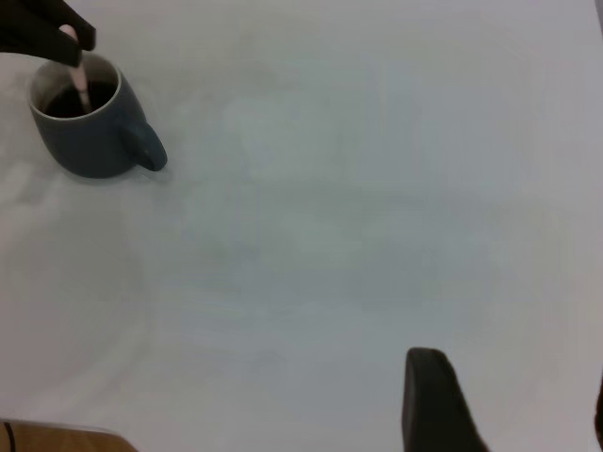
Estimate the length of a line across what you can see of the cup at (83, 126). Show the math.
True size ≈ 9.5 cm
Opposite edges: (47, 146), (136, 98)
Size in pixels = √((136 − 47)² + (146 − 98)²) = 101 px
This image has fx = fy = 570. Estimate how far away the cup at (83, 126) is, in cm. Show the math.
Distance from the camera = focal length × true size ÷ size in pixels = 570 × 9.5 ÷ 101 = 53.6 cm
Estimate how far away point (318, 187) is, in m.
0.581
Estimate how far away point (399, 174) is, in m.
0.591
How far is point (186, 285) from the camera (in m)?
0.527
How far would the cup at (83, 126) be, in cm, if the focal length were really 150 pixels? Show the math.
Distance from the camera = focal length × true size ÷ size in pixels = 150 × 9.5 ÷ 101 = 14.1 cm
